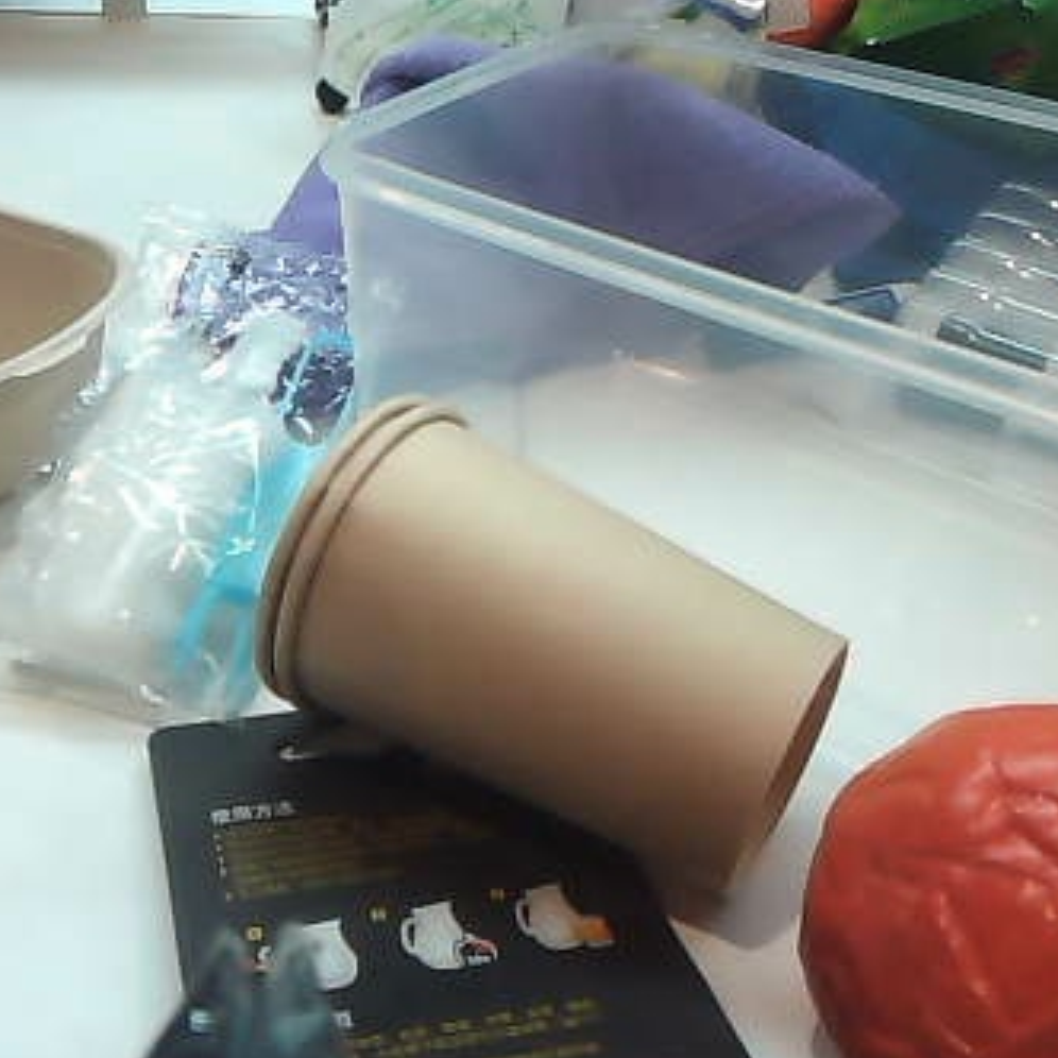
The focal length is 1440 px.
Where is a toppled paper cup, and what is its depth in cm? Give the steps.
Position in the image: (556, 642)
Opposite edges: (499, 788), (643, 526)
Span in the image = √((643 - 499)² + (788 - 526)²) = 299 px
Physical span ≈ 5.9 cm
Distance from the camera = focal length × physical span / span in the image = 1440 × 5.9 / 299 = 28.4 cm
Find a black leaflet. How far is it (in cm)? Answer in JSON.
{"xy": [457, 973], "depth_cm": 25.8}
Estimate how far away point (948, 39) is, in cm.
47.6
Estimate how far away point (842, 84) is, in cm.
41.2
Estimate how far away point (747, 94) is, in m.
0.427
